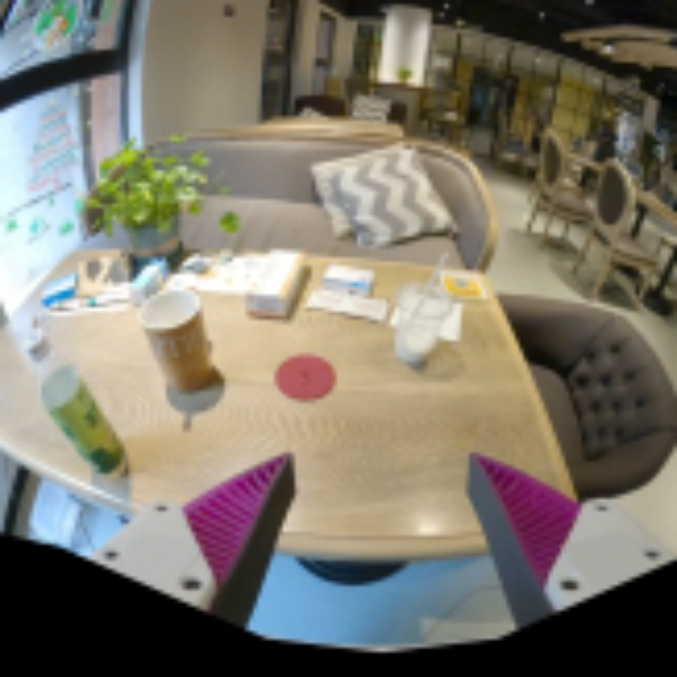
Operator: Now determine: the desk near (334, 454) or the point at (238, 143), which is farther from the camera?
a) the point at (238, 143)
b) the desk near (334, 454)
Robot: a
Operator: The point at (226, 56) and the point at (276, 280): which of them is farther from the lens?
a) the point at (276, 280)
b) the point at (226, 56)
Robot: b
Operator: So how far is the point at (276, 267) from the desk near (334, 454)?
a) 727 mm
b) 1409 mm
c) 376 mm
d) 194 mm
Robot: c
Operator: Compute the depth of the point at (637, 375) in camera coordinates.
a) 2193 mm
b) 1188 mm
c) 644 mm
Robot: c
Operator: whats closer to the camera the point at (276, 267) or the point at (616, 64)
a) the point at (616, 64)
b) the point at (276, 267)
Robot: b
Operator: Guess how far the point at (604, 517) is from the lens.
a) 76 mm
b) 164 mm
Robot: a
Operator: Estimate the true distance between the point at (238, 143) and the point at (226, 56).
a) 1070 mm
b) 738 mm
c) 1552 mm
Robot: c
